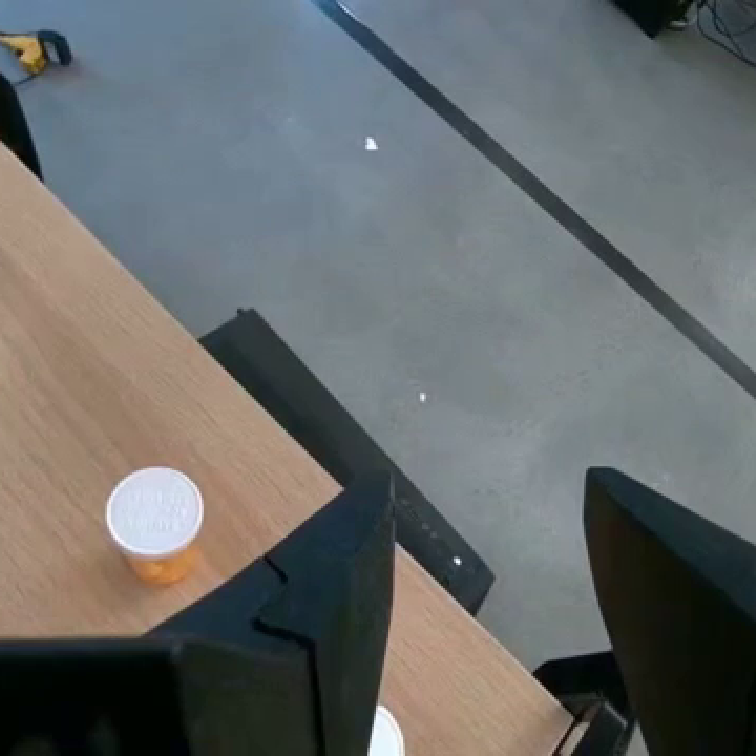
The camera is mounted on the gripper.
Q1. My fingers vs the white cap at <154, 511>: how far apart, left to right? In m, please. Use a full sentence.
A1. The horizontal offset in the image from the tool tip to the white cap at <154, 511> is 0.09m left.

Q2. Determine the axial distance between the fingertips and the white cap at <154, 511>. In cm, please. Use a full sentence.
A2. Only counting the approach direction, the white cap at <154, 511> is forward of the fingertip plane by 8cm.

